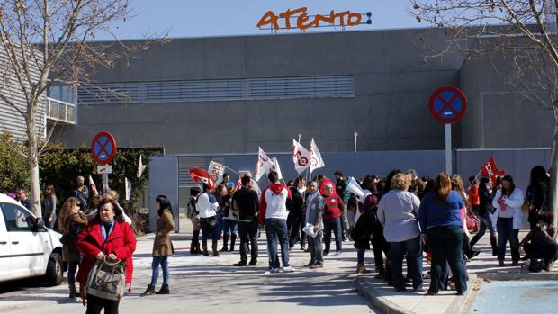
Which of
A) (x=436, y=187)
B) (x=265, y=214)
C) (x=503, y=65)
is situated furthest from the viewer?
(x=503, y=65)

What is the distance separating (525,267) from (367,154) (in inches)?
551

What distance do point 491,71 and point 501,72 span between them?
596 mm

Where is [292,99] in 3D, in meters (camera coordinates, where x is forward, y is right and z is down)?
(39.28, 0.67, -2.94)

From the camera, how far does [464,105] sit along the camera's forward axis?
1195 cm

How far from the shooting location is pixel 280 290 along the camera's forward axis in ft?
41.5

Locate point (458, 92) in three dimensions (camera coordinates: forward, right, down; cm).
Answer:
(1209, 282, -102)

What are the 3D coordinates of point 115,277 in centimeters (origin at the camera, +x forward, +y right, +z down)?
(749, -159, 117)

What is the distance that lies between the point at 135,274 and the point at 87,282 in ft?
26.9

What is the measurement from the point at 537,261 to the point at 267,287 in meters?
4.60

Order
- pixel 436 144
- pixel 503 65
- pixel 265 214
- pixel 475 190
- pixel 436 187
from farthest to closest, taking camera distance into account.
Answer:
pixel 436 144 → pixel 503 65 → pixel 475 190 → pixel 265 214 → pixel 436 187

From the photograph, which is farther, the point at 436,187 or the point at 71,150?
the point at 71,150

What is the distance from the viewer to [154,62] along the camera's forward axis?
40.0 meters

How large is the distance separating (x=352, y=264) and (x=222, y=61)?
25175 mm

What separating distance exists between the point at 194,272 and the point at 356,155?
12680 mm

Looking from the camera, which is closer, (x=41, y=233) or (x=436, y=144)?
(x=41, y=233)

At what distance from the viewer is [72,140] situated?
1590 inches

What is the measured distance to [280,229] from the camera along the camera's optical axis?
15.0 meters

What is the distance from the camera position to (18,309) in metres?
11.3

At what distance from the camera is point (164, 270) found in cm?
1246

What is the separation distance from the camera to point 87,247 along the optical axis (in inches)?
301

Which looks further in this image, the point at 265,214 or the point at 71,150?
the point at 71,150

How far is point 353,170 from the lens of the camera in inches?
1077
